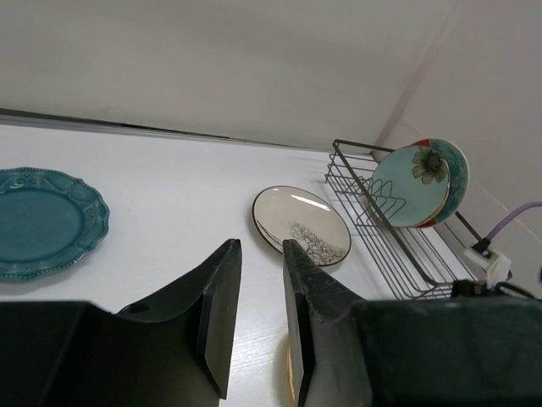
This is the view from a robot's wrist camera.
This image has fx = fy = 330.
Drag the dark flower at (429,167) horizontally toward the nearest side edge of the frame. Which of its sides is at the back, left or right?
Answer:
Left
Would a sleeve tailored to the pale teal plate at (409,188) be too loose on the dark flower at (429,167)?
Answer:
Yes
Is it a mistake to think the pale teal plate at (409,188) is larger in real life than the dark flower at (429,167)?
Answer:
No
